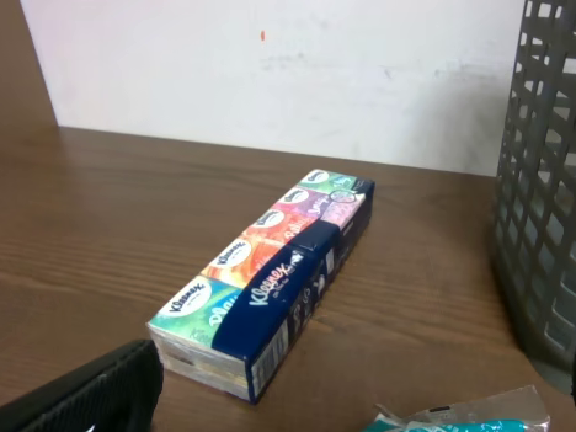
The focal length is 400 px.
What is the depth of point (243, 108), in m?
0.607
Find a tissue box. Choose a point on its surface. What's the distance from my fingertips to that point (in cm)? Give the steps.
Where the fingertips would meet: at (345, 363), depth ≈ 9.5 cm
Tissue box: at (228, 325), depth ≈ 25.2 cm
Ahead = object depth − fingertip depth = 25.2 − 9.5 = 15.7 cm
Right of the fingertips ≈ -7.6 cm
Down from the fingertips ≈ 3.1 cm
Total distance = √(ahead² + right² + down²) = √(15.7² + (-7.6)² + 3.1²) = 17.7 cm
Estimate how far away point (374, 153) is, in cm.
61.6
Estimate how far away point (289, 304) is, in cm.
27.8
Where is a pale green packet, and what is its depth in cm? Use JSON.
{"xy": [504, 419], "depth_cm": 18.1}
